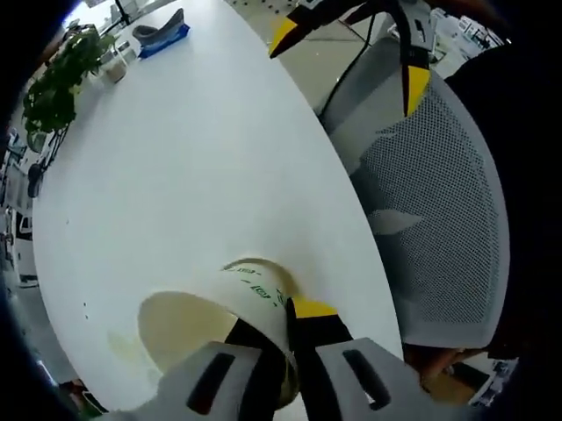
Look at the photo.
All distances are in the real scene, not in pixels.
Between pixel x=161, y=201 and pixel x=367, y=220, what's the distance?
12.1 inches
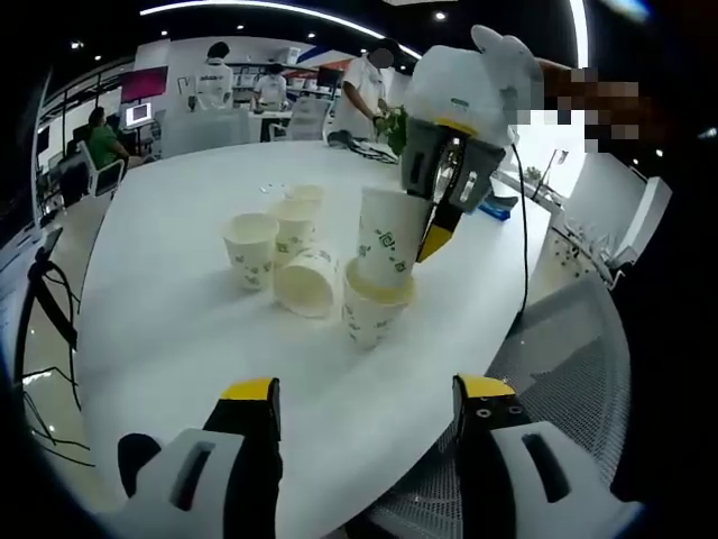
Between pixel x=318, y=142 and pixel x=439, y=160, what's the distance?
46.5 inches
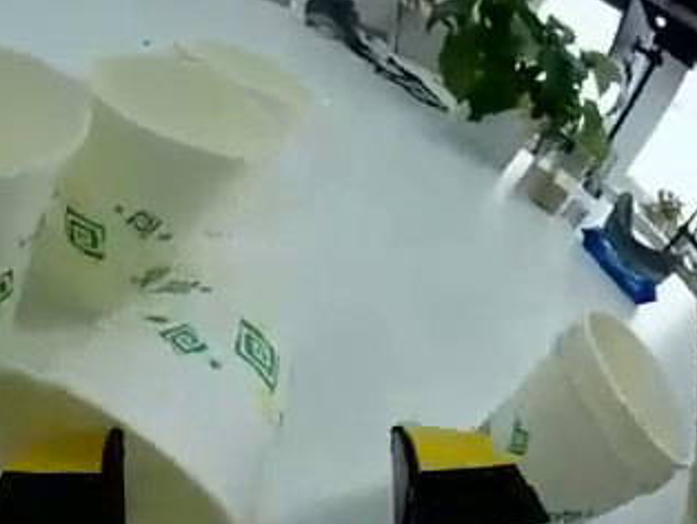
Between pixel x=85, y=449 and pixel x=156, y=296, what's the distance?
1.8 inches
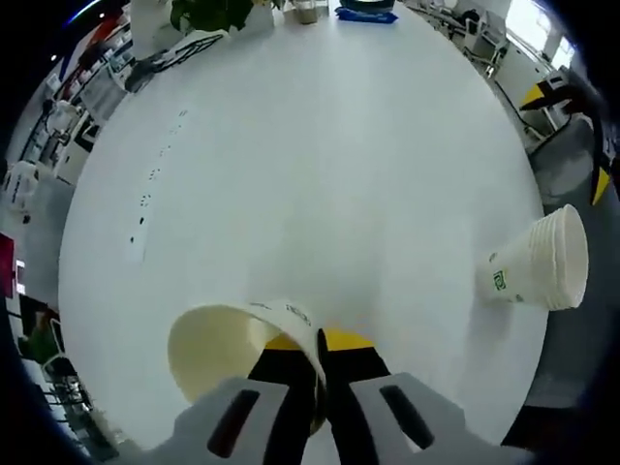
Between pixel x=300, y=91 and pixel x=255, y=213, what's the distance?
7.4 inches
